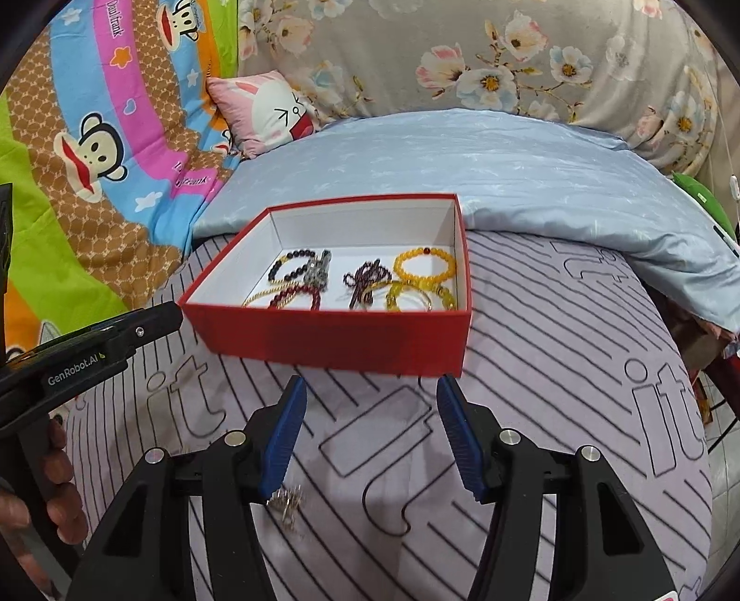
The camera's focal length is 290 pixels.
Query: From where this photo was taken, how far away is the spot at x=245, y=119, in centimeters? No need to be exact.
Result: By my estimate, the spot at x=245, y=119 is 74 cm from the camera.
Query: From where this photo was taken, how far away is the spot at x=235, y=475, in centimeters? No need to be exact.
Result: By my estimate, the spot at x=235, y=475 is 6 cm from the camera.
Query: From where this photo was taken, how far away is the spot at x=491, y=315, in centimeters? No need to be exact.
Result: By my estimate, the spot at x=491, y=315 is 23 cm from the camera.
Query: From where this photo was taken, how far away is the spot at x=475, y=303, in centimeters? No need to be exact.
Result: By my estimate, the spot at x=475, y=303 is 25 cm from the camera.
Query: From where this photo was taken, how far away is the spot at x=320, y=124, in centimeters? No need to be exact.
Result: By my estimate, the spot at x=320, y=124 is 101 cm from the camera.
